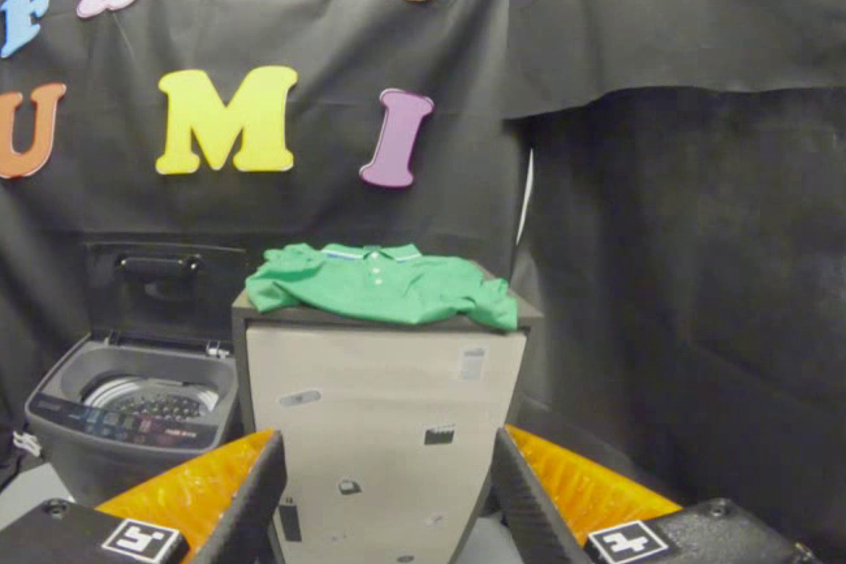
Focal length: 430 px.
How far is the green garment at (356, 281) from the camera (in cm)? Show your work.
Real size ~ 33.5 cm
Edges: (252, 275), (508, 290)
Apparent size = sqrt((508 - 252)**2 + (290 - 275)**2) = 256 px
Distance = focal length * real size / apparent size = 430 * 33.5 / 256 = 56.3 cm
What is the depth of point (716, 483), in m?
0.481
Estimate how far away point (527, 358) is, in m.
0.534
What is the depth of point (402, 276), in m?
0.593
